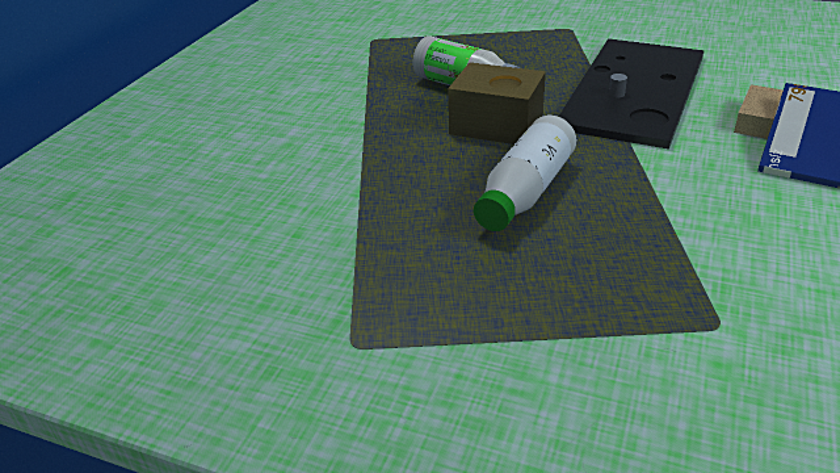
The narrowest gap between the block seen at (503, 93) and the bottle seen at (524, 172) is 0.5 in.
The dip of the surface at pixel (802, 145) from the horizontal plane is 19°.
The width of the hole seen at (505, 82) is 1.2 in.
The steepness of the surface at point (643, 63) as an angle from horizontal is 0°.
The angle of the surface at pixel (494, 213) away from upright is 0°.
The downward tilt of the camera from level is 37°.
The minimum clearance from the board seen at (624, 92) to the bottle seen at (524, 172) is 2.0 in.
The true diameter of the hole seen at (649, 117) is 1.4 in.
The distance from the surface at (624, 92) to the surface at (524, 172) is 8.8 in.
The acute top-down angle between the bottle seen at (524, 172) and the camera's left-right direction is 61°.
